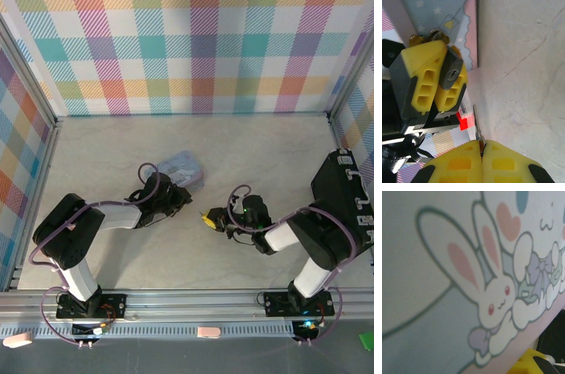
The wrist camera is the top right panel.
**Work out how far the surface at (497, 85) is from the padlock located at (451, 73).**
Close to 70 millimeters.

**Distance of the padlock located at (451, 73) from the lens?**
Close to 130 millimeters.

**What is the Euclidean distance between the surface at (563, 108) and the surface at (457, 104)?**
Around 104 millimeters.

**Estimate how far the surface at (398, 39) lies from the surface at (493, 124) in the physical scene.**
About 649 millimeters, straight-line.

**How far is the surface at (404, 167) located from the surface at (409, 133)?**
Just about 623 millimeters.

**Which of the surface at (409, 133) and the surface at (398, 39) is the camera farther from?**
The surface at (398, 39) is deeper.

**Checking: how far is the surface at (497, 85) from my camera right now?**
Its depth is about 181 millimeters.

